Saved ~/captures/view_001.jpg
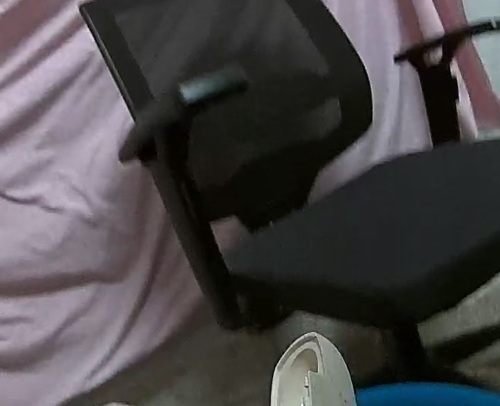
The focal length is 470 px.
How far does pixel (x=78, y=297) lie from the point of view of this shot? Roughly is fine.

Approximately 106 cm.

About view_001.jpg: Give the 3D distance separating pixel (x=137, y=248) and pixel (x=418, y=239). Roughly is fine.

Somewhere around 75 cm.

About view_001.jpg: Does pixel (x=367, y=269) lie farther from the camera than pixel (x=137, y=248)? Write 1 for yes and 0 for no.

0

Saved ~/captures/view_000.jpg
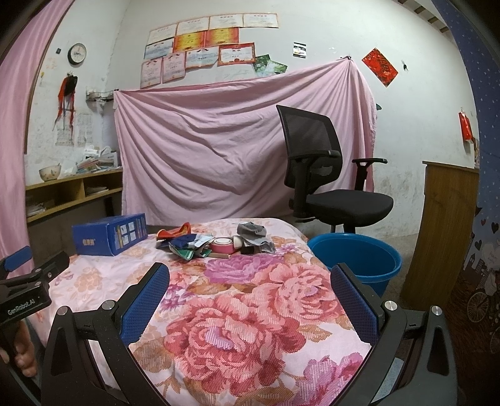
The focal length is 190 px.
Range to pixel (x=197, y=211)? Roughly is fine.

I'd estimate 130 cm.

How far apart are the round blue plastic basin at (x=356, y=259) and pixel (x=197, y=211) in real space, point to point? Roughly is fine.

Looks like 104 cm.

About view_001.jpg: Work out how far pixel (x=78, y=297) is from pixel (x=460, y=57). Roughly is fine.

It comes to 103 cm.

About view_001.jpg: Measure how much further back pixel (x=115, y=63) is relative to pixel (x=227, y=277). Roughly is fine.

11 cm farther.

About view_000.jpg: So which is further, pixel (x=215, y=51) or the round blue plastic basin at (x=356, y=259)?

It would be pixel (x=215, y=51).

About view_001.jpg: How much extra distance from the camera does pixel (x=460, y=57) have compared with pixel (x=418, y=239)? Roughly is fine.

Around 49 cm, I think.

